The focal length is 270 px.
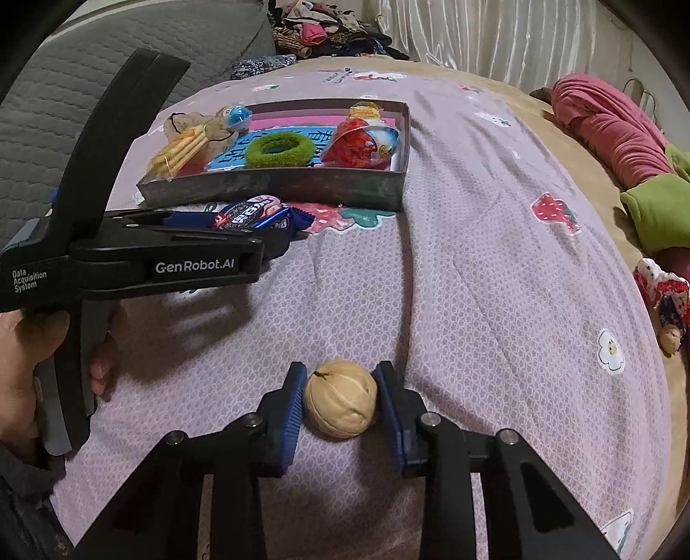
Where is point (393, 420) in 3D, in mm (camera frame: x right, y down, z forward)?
(17, 39, 79)

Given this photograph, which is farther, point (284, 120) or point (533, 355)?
point (284, 120)

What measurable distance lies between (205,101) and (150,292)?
71.9 cm

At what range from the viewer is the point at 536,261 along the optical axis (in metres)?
0.155

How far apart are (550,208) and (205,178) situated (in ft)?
1.120

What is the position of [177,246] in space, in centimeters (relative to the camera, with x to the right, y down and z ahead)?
(-6.1, -2.1, 8.4)

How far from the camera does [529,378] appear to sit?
110mm

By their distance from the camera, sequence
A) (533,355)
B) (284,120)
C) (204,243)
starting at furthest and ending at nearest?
(284,120) → (533,355) → (204,243)

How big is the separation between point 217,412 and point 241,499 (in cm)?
7.7

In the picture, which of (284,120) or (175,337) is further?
(284,120)

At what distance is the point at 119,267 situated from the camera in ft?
0.218

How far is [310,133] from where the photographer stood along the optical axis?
294mm

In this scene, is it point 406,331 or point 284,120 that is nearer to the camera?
point 406,331

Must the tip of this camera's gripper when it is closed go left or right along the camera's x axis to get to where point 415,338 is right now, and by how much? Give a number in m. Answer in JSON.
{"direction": "right", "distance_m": 0.033}

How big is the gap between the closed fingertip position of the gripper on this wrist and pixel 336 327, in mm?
25

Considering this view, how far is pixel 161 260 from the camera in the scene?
0.261 feet

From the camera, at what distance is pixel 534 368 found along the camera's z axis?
4.42 inches

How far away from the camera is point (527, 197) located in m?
0.205

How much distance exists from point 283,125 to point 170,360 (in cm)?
34.9

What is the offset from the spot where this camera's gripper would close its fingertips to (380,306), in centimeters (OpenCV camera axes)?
(2.0, -3.3, 1.6)

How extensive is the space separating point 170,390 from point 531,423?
18.9cm

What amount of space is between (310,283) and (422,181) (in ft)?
0.494

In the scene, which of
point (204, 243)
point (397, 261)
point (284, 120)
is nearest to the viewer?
point (204, 243)

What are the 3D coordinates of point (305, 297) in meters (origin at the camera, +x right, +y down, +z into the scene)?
(-0.021, -0.002, 0.149)

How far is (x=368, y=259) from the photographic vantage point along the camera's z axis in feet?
0.551

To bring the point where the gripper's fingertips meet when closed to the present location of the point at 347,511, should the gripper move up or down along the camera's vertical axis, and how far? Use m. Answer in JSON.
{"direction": "down", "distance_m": 0.054}

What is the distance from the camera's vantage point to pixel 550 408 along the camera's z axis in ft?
0.324
